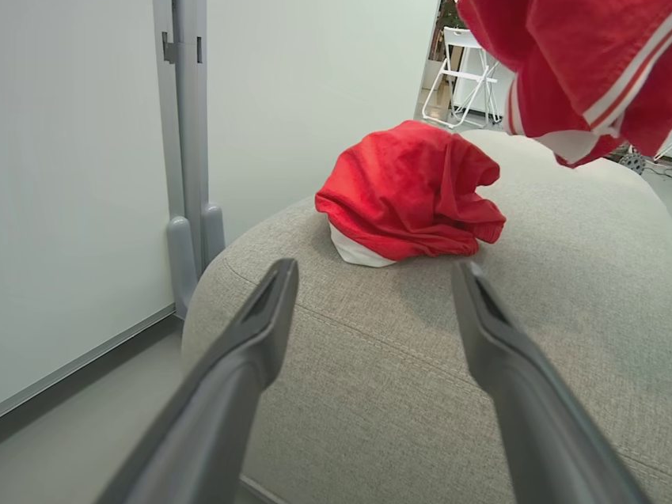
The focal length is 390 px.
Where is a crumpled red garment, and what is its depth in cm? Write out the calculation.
Location: (411, 192)
Opposite edges: (315, 204), (496, 180)
Size in pixels = √((496 − 315)² + (204 − 180)²) = 183 px
Real size ≈ 16.3 cm
Depth = focal length × real size / size in pixels = 390 × 16.3 / 183 = 34.7 cm
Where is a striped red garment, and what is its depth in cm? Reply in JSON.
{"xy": [593, 49], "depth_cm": 20.6}
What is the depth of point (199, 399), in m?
0.065
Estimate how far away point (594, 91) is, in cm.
21.1
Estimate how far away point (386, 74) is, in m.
1.082
